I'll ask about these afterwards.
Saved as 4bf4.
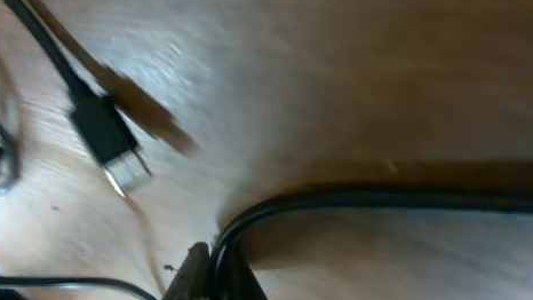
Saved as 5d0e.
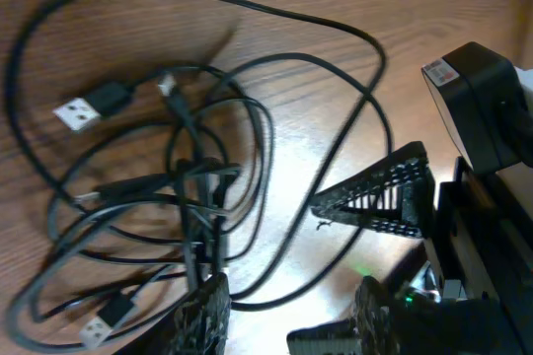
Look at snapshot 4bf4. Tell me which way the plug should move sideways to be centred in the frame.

right

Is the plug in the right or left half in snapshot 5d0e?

left

